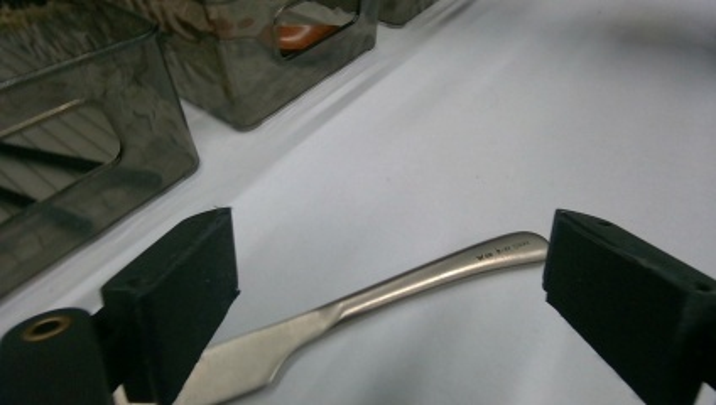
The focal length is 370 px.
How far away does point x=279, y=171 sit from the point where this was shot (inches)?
8.2 inches
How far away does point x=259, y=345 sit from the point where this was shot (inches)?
5.7 inches
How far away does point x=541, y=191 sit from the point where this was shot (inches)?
8.1 inches
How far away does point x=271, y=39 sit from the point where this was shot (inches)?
8.1 inches
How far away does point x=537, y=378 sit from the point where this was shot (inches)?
5.6 inches
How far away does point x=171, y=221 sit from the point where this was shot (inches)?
7.2 inches
